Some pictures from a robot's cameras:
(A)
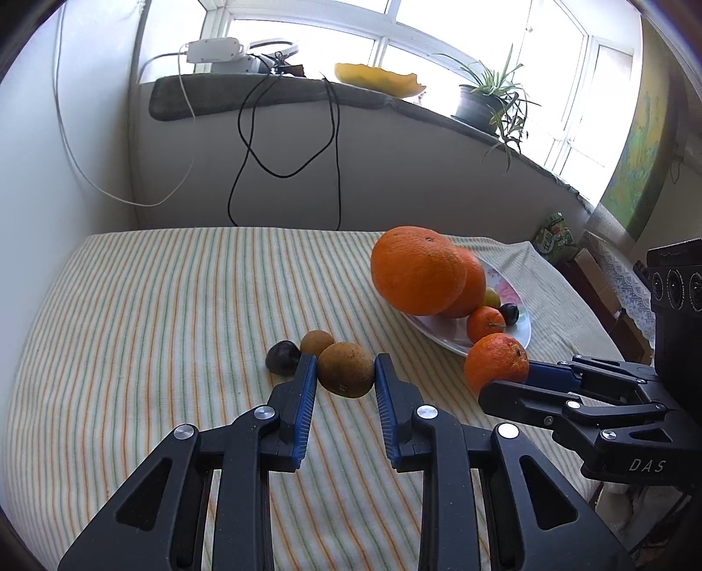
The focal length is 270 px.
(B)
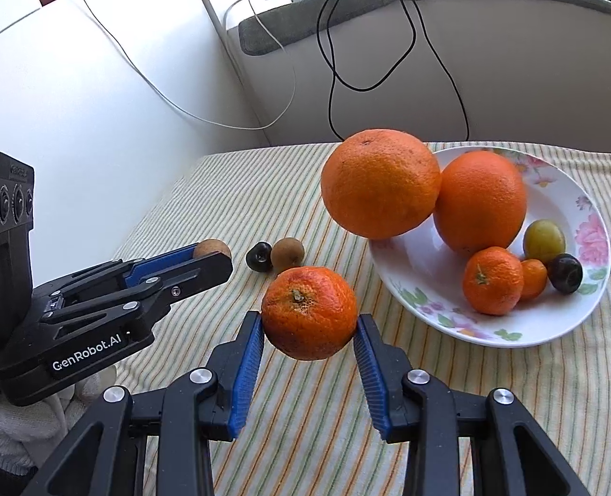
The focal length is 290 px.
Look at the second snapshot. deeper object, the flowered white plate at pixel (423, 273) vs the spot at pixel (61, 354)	the flowered white plate at pixel (423, 273)
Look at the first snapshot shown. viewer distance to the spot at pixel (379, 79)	40 cm
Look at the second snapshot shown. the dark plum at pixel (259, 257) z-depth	24 cm
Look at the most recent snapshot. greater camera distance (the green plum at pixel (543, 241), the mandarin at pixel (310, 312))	the green plum
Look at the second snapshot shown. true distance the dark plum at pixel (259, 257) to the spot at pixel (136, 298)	13 cm
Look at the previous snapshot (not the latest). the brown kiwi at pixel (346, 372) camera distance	11 cm
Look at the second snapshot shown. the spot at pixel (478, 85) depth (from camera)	37 cm
